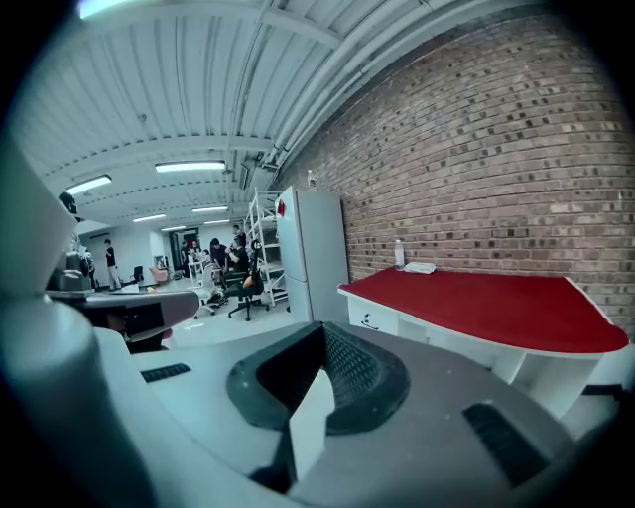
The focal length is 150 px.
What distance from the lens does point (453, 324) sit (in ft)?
1.143

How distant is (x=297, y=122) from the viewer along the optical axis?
1652mm

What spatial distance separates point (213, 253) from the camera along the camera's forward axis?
300.8 cm

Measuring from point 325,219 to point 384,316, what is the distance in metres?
1.007

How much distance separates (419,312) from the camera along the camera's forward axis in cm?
47.4

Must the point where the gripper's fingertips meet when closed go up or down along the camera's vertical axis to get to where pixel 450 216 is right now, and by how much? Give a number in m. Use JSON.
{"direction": "up", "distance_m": 0.259}

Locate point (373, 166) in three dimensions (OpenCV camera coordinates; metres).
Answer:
(0.460, -0.726, 1.173)

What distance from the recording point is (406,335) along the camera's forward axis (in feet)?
2.021

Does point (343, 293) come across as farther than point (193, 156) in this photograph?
No

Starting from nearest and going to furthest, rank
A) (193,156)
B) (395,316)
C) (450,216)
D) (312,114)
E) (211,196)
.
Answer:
(395,316), (450,216), (312,114), (193,156), (211,196)

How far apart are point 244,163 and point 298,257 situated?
2.509 meters

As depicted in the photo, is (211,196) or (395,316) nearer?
(395,316)

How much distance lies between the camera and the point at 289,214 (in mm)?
1320

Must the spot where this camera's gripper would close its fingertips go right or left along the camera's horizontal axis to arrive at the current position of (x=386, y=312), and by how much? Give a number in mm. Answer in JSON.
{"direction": "right", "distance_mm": 307}

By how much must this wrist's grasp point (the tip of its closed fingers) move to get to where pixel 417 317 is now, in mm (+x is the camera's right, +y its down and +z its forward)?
(356, 194, 357)

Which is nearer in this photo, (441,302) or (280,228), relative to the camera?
(441,302)

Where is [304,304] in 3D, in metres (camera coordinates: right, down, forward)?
(-0.154, 0.513, 1.370)

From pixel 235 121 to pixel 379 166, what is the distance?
2092 mm

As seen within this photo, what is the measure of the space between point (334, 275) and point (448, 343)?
108.7cm

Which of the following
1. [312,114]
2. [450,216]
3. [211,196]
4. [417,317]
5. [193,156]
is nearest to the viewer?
[417,317]

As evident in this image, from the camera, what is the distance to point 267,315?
2.052m

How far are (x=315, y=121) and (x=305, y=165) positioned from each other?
694 millimetres

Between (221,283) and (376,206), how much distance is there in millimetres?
3772

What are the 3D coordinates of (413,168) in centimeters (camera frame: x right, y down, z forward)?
(66.2, -58.3, 90.1)

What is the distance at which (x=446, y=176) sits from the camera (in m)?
0.725

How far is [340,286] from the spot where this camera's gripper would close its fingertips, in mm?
779

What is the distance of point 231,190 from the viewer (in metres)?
3.472
